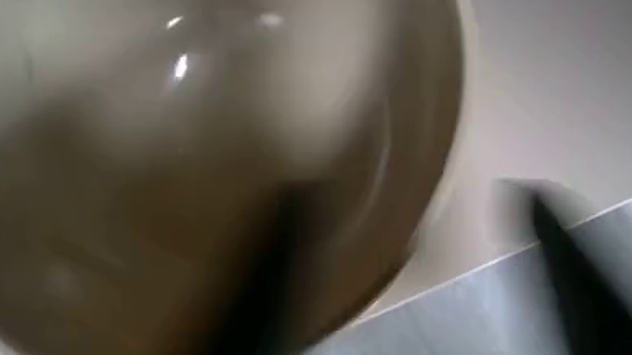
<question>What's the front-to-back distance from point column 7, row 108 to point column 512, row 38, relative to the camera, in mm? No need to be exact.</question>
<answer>44 mm</answer>
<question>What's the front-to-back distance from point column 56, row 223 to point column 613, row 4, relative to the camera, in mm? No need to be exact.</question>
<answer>38 mm</answer>
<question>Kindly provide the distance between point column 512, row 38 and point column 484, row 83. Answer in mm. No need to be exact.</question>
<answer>22 mm</answer>
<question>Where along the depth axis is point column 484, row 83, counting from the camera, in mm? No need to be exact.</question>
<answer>206 mm</answer>
